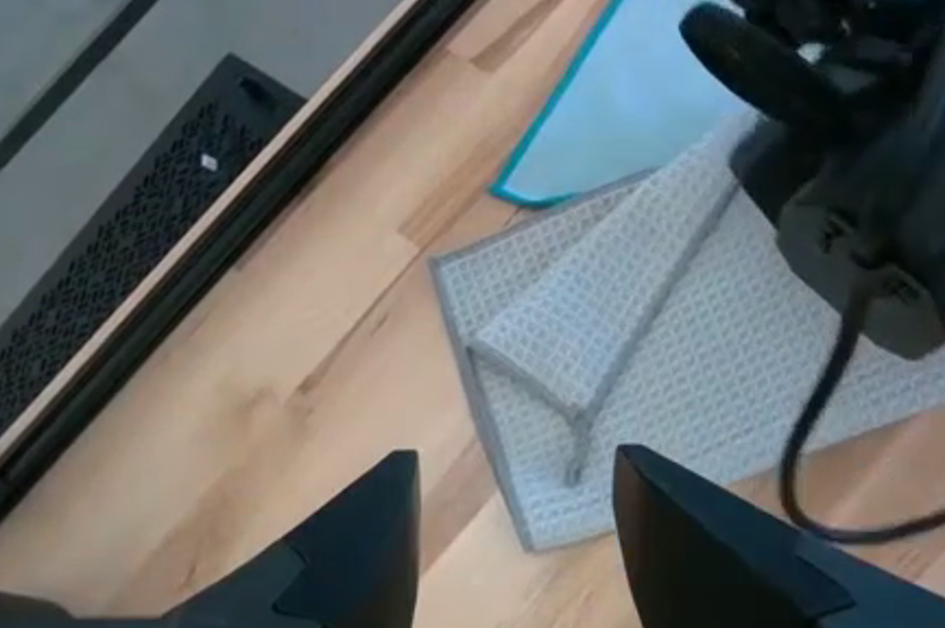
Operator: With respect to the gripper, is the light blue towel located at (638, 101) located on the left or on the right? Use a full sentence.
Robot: In the photo, the light blue towel is found to the right of the gripper.
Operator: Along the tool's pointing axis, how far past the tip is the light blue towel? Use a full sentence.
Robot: Along the tool axis, the light blue towel sits beyond the tool tip by 14 in.
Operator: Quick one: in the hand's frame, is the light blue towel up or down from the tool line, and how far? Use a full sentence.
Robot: Aligning the fingers with the light blue towel, as seen in the wrist camera, takes a vertical move of 2 in up.
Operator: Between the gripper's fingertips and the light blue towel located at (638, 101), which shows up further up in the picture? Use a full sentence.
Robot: The light blue towel located at (638, 101) is further up in the picture.
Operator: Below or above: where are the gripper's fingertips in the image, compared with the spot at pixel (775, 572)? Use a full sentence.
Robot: The gripper's fingertips appear above the spot at pixel (775, 572) in the image.
